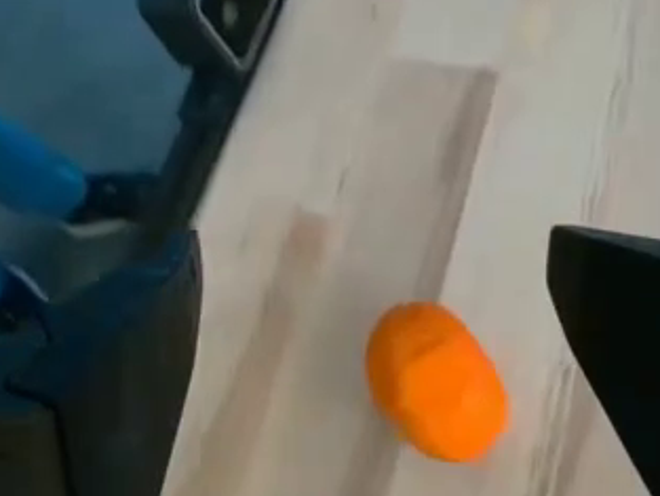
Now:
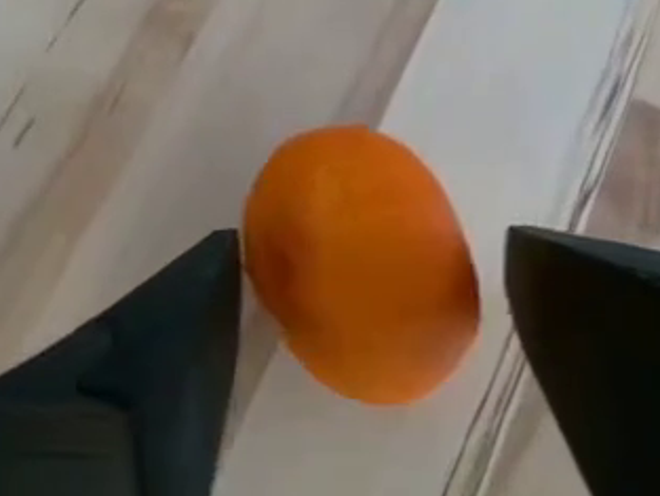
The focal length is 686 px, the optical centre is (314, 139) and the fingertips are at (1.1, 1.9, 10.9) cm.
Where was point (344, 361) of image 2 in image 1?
[430, 437]
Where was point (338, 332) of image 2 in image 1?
[424, 421]
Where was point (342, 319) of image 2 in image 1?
[432, 411]
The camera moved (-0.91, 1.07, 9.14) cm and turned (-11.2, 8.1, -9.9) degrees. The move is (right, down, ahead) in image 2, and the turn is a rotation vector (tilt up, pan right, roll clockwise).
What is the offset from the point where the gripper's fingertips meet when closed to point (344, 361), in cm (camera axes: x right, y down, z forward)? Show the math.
In image 1: (430, 437)
Lens distortion: small
Without the rotation = (430, 437) rotated by (11.2, -8.1, 9.9) degrees = (290, 293)
Shift in y = 293 - 361 = -68 px
Pixels from centre = 293 - 139 = 154 px
Depth = (focal length * move down - pixels from centre * move ahead) / shift = (686 * 1.07 - 154 * 9.14) / (-68) = (734.02 - 1407.56) / (-68) = -673.54 / (-68) = 9.9 cm
Right of the camera = (x - centre x) * depth / focal length = (344 - 314) * 9.9 / 686 = 0.4 cm
Down from the camera = (y - centre y) * depth / focal length = (361 - 139) * 9.9 / 686 = 3.2 cm
Offset = (right, down, depth) - fingertips = (0.4, 3.2, 9.9) - (1.1, 1.9, 10.9) = (-0.7, 1.3, -1.0) cm
If I closed now, would that point be between the fingertips? yes
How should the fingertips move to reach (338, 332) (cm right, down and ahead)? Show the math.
In image 1: (424, 421)
Lens distortion: small
Without the rotation = (424, 421) rotated by (11.2, -8.1, 9.9) degrees = (287, 278)
Shift in y = 278 - 332 = -54 px
Pixels from centre = 278 - 139 = 139 px
Depth = (focal length * move down - pixels from centre * move ahead) / shift = (686 * 1.07 - 139 * 9.14) / (-54) = (734.02 - 1270.46) / (-54) = -536.44 / (-54) = 9.9 cm
Right of the camera = (x - centre x) * depth / focal length = (338 - 314) * 9.9 / 686 = 0.3 cm
Down from the camera = (y - centre y) * depth / focal length = (332 - 139) * 9.9 / 686 = 2.8 cm
Offset = (right, down, depth) - fingertips = (0.3, 2.8, 9.9) - (1.1, 1.9, 10.9) = (-0.8, 0.9, -1.0) cm
If I closed now, would that point be between the fingertips? yes
